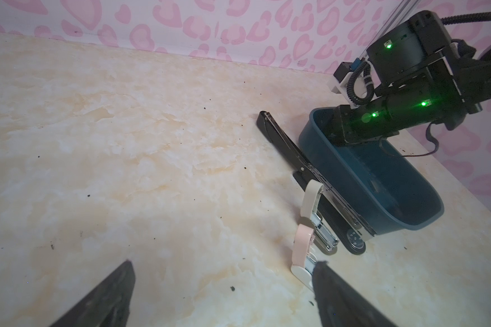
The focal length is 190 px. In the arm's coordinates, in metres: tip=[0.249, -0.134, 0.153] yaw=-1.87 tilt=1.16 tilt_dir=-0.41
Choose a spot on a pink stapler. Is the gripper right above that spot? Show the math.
Pink stapler: pixel (303, 244)
Spot straight below the gripper: (184, 302)
Gap right in the image ≈ 0.121 m
Gap up in the image ≈ 0.048 m
Image right, in the arm's axes = (cos(yaw), sin(yaw)) = (cos(-1.87), sin(-1.87)) = (-0.295, -0.956)
Image up, in the arm's axes = (-sin(yaw), cos(yaw)) = (0.956, -0.295)
Move = gap right · image right + gap up · image up = 0.121 · (-0.295, -0.956) + 0.048 · (0.956, -0.295) = (0.010, -0.130) m
Target = tip + move = (0.249, -0.134) + (0.010, -0.130) = (0.259, -0.264) m
Length of the move = √(0.010² + (-0.130)²) = 0.130 m
Lined up (within 0.02 m)? 0.130 ≥ 0.02, so no
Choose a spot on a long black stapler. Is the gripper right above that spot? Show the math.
Long black stapler: pixel (280, 136)
Spot straight below the gripper: (184, 302)
Gap right in the image ≈ 0.151 m
Gap up in the image ≈ 0.250 m
Image right, in the arm's axes = (cos(yaw), sin(yaw)) = (cos(-1.87), sin(-1.87)) = (-0.295, -0.956)
Image up, in the arm's axes = (-sin(yaw), cos(yaw)) = (0.956, -0.295)
Move = gap right · image right + gap up · image up = 0.151 · (-0.295, -0.956) + 0.250 · (0.956, -0.295) = (0.194, -0.218) m
Target = tip + move = (0.249, -0.134) + (0.194, -0.218) = (0.443, -0.352) m
Length of the move = √(0.194² + (-0.218)²) = 0.292 m
Lined up (within 0.02 m)? 0.292 ≥ 0.02, so no
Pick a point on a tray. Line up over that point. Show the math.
Tray: pixel (338, 171)
Spot straight below the gripper: (184, 302)
Gap right in the image ≈ 0.233 m
Gap up in the image ≈ 0.171 m
Image right, in the arm's axes = (cos(yaw), sin(yaw)) = (cos(-1.87), sin(-1.87)) = (-0.295, -0.956)
Image up, in the arm's axes = (-sin(yaw), cos(yaw)) = (0.956, -0.295)
Move = gap right · image right + gap up · image up = 0.233 · (-0.295, -0.956) + 0.171 · (0.956, -0.295) = (0.095, -0.273) m
Target = tip + move = (0.249, -0.134) + (0.095, -0.273) = (0.344, -0.407) m
Length of the move = √(0.095² + (-0.273)²) = 0.289 m
Lined up to begin with (within 0.02 m)? 0.289 ≥ 0.02, so no
